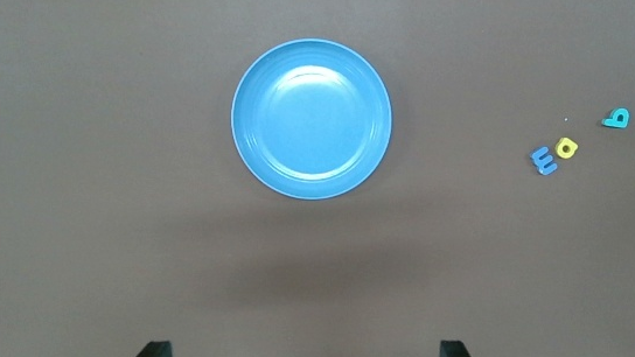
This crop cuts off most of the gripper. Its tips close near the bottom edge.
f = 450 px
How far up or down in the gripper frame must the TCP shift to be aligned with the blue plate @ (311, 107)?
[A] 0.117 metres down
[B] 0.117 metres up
[B]
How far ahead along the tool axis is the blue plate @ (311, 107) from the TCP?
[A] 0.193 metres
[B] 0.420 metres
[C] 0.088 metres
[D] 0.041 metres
[B]
